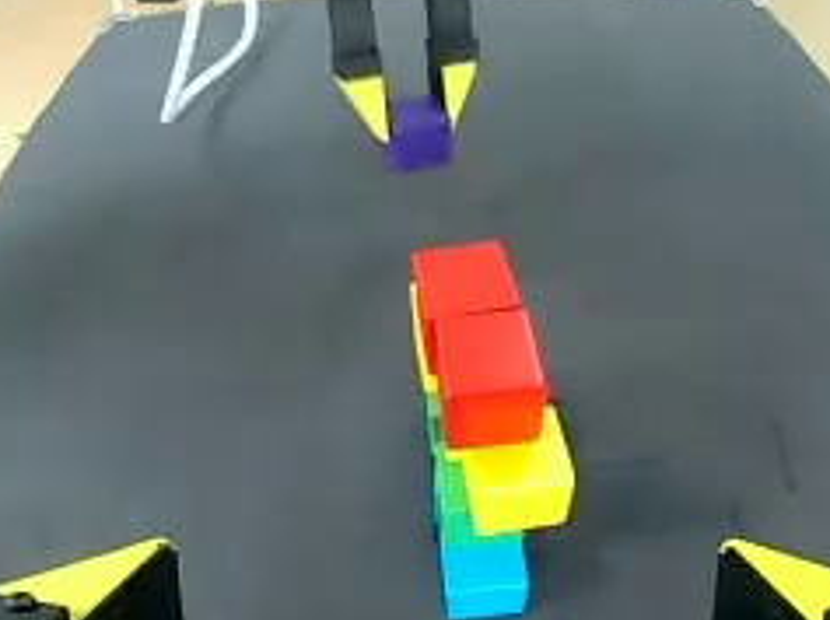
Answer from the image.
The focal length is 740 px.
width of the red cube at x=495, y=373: 29 mm
